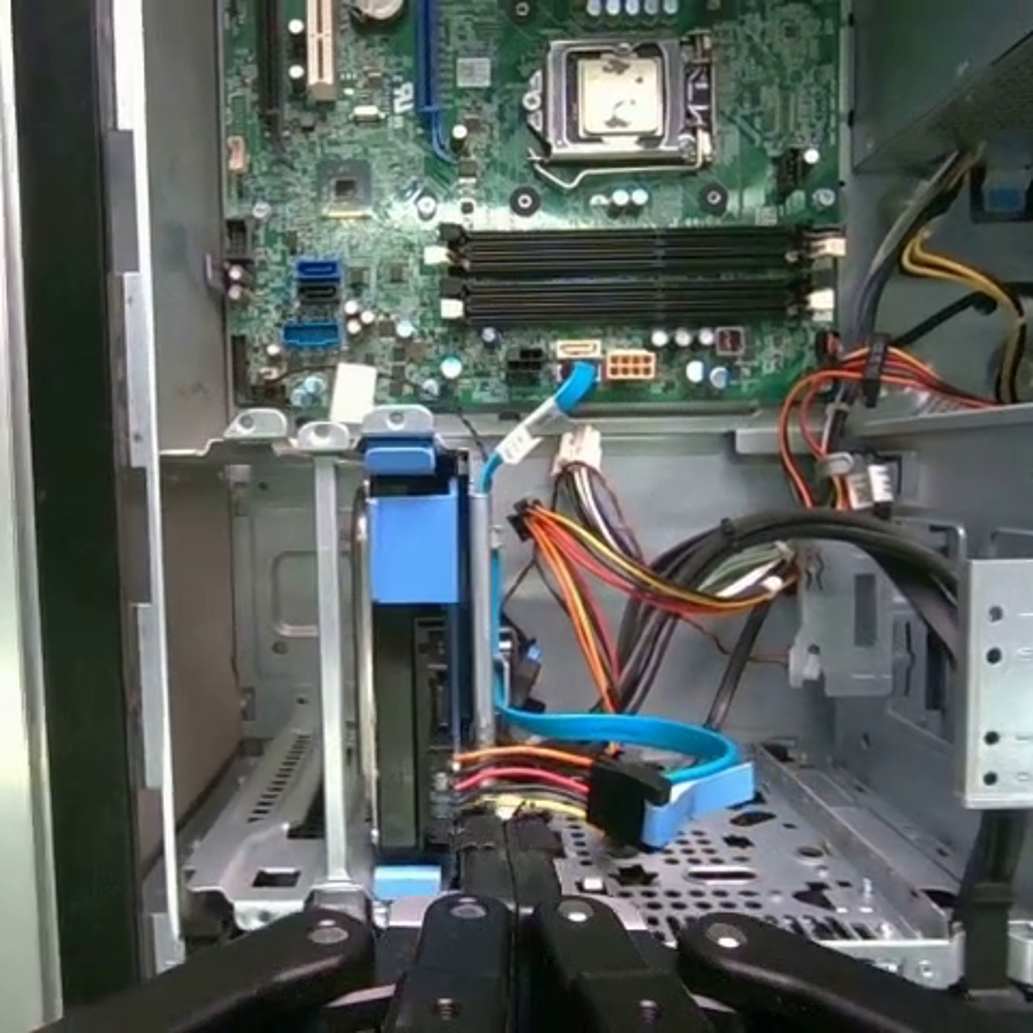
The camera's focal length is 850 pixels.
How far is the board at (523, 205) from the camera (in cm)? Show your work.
Real size ≈ 24.5 cm
Opposite edges: (227, 205), (838, 205)
Size in pixels = 838 - 227 = 611 px
Depth = focal length × real size / size in pixels = 850 × 24.5 / 611 = 34.1 cm
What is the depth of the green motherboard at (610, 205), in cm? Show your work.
Real size ≈ 24.5 cm
Opposite edges: (227, 205), (838, 205)
Size in pixels = 838 - 227 = 611 px
Depth = focal length × real size / size in pixels = 850 × 24.5 / 611 = 34.1 cm
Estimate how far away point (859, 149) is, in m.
0.340
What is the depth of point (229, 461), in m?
0.244
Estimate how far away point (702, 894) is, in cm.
25.1
